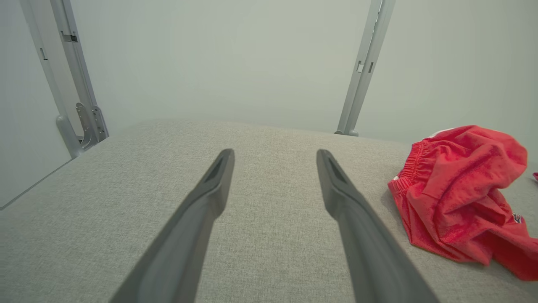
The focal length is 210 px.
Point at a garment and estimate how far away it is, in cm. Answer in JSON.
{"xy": [465, 162], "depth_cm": 20.6}
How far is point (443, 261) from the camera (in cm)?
21.5
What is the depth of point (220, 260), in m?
0.200
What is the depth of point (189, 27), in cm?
66.2
